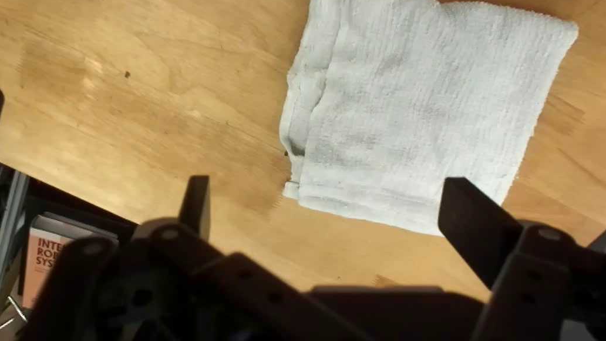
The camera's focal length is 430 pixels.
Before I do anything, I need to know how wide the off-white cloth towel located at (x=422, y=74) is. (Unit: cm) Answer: 20.2
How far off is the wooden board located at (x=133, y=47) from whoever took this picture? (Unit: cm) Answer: 37.1
